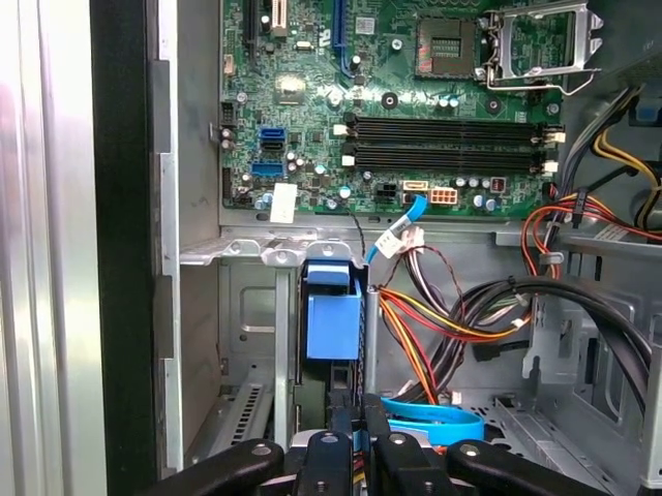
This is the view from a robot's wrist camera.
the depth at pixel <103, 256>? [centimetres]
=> ~14.4 centimeters.
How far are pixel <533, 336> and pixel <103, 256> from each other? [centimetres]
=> ~24.9 centimeters.
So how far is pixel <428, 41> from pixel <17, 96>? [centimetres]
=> ~30.6 centimeters.
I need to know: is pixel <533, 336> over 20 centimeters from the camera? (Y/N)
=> Y.
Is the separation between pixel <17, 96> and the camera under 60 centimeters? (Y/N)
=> Y.
